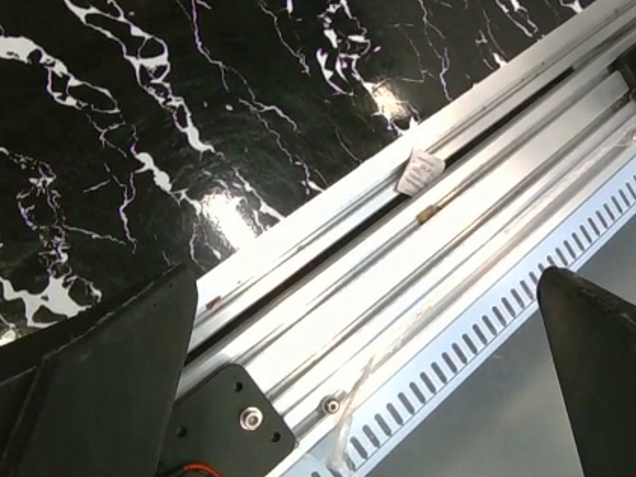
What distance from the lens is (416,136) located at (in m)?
0.43

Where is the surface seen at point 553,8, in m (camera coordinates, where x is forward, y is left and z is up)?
(0.481, -0.204, 0.200)

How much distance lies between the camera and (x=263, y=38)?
404mm

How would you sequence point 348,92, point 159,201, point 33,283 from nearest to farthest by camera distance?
point 33,283 < point 159,201 < point 348,92

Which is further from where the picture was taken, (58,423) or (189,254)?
(189,254)

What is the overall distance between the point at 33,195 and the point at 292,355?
183 millimetres

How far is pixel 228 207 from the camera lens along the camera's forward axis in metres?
0.39

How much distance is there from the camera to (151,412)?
0.13 metres

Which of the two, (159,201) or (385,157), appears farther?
(385,157)

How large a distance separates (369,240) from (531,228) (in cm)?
14.0

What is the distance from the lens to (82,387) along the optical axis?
0.10 meters

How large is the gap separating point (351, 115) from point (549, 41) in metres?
0.20

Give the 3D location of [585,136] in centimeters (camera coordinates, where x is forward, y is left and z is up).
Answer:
(48.0, -23.0, 8.7)

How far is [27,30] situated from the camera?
362 mm

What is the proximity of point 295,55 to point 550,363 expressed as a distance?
0.30 metres

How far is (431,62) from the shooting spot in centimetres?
44.2

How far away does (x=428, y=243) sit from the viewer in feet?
1.41

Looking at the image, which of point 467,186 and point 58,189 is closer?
point 58,189

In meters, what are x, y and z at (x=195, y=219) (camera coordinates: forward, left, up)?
(0.382, 0.076, 0.012)

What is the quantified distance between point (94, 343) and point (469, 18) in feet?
1.42

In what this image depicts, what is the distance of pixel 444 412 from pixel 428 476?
44 mm

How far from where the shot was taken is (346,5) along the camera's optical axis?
424mm

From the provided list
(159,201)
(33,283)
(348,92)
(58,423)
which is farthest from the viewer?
(348,92)
